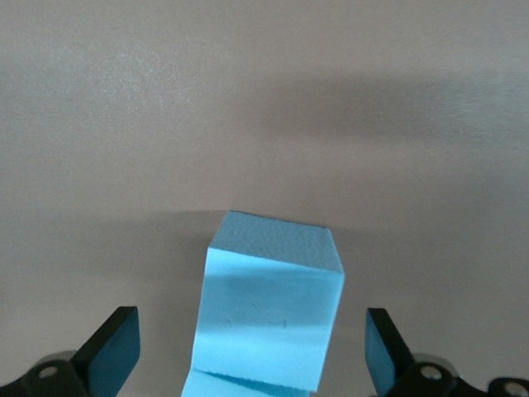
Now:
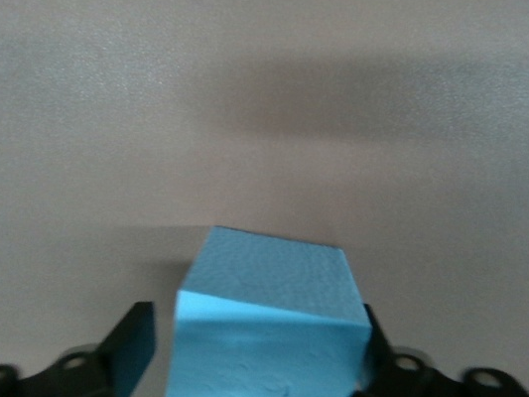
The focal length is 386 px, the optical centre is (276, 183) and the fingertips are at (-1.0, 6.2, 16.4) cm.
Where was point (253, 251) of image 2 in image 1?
[260, 227]
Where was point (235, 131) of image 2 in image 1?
[246, 136]
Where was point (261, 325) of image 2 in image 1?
[265, 273]
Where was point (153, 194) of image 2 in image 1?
[181, 185]
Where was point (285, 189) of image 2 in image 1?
[284, 181]
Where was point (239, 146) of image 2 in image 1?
[248, 148]
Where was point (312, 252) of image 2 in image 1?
[305, 230]
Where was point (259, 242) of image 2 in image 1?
[264, 222]
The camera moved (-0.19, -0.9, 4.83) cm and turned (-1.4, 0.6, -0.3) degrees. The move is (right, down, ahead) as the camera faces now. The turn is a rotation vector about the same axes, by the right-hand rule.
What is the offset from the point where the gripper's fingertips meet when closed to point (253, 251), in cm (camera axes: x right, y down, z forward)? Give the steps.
Same point in image 1: (260, 227)
Lens distortion: small
Without the rotation = (260, 227) rotated by (1.4, -0.6, 0.3) degrees = (256, 217)
Parallax in y = 217 − 251 = -34 px
Pixels from centre = 217 − 183 = 34 px
Depth = (focal length × move down − pixels from centre × move ahead) / parallax = (386 × (-0.9) − 34 × 4.83) / (-34) = (-347.4 − 164.22) / (-34) = -511.62 / (-34) = 15.0 cm
Right of the camera = (x − centre x) × depth / focal length = (253 − 276) × 15.0 / 386 = -0.9 cm
Down from the camera = (y − centre y) × depth / focal length = (251 − 183) × 15.0 / 386 = 2.6 cm
Offset = (right, down, depth) − fingertips = (-0.9, 2.6, 15.0) − (-1.0, 6.2, 16.4) = (0.1, -3.6, -1.4) cm
Between the fingers? no
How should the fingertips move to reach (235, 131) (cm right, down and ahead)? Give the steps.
Same point in image 1: (246, 136)
Lens distortion: small
Without the rotation = (246, 136) rotated by (1.4, -0.6, 0.3) degrees = (242, 126)
Parallax in x = 242 − 235 = 7 px, too small to triangulate
Depth ≈ 16.1 cm
Right of the camera = (x − centre x) × depth / focal length = (235 − 276) × 16.1 / 386 = -1.7 cm
Down from the camera = (y − centre y) × depth / focal length = (131 − 183) × 16.1 / 386 = -2.2 cm
Offset = (right, down, depth) − fingertips = (-1.7, -2.2, 16.1) − (-1.0, 6.2, 16.4) = (-0.7, -8.4, -0.3) cm
Between the fingers? no
